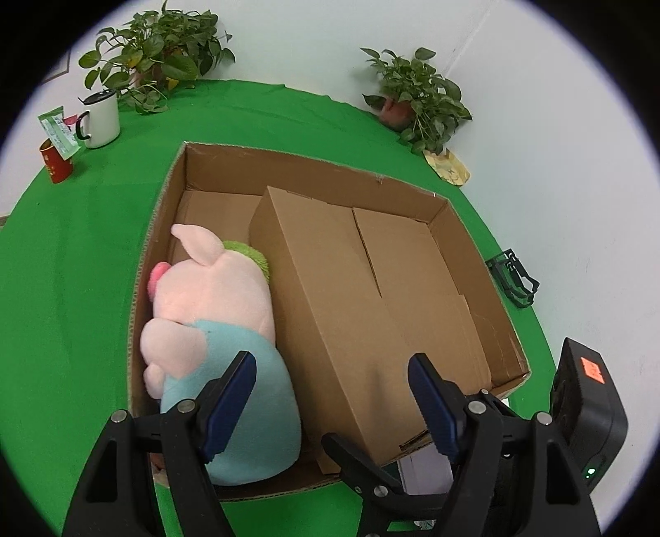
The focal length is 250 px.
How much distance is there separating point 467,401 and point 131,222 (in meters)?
0.369

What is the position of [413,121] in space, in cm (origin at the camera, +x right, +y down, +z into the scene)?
(29.8, -61.1, 76.7)

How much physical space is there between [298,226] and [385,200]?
235 mm

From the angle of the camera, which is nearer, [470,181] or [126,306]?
[126,306]

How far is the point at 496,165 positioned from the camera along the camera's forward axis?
2.061 ft

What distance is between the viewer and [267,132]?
487 millimetres

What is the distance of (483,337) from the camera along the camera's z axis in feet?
1.153

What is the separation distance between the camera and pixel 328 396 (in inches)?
5.90

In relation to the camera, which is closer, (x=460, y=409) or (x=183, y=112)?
(x=460, y=409)

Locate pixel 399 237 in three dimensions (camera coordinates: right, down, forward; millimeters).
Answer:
(110, -80, 409)

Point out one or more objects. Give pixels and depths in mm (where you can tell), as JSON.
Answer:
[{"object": "big open cardboard tray", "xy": [289, 159], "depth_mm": 307}, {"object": "long closed cardboard box", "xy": [330, 310], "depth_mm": 179}, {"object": "white mug", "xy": [99, 120]}, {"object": "potted plant", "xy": [157, 70]}, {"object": "black clip", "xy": [514, 281]}, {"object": "blue shirt", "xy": [265, 406], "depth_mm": 128}]

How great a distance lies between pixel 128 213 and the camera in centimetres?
24.6

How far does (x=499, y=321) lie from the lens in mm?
329

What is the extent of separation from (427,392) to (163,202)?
0.247 m

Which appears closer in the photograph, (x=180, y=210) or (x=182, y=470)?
(x=182, y=470)

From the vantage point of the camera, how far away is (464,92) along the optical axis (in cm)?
68.0

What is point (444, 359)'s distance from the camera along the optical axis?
1.014ft

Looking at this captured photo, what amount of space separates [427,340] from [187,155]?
399 mm
